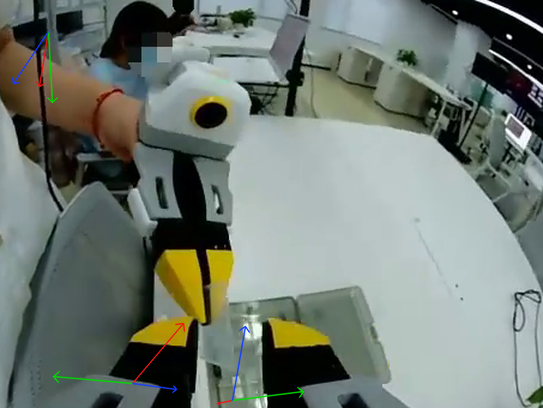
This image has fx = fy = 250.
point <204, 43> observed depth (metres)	1.80
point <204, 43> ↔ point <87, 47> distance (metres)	1.46
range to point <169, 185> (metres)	0.16
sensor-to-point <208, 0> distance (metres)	3.39
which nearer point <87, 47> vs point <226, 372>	point <226, 372>
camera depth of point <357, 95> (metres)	3.75
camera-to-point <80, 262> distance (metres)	0.24
